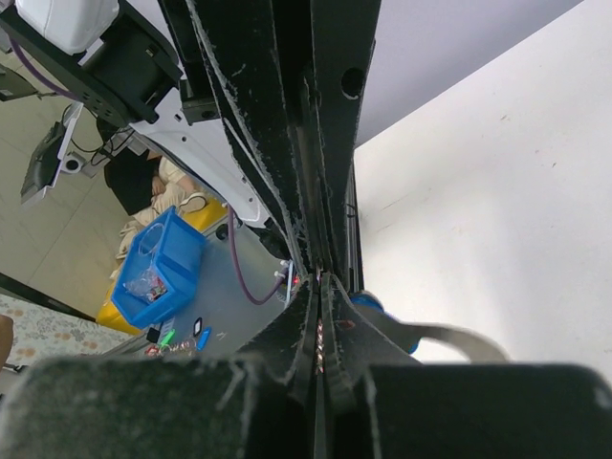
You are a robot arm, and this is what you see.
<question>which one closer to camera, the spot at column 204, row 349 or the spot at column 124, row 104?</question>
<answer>spot at column 124, row 104</answer>
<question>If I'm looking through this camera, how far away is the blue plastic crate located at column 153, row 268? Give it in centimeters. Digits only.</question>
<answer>85.0</answer>
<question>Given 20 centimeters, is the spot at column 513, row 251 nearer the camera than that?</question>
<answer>No</answer>
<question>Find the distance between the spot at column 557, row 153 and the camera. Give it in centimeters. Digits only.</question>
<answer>47.1</answer>
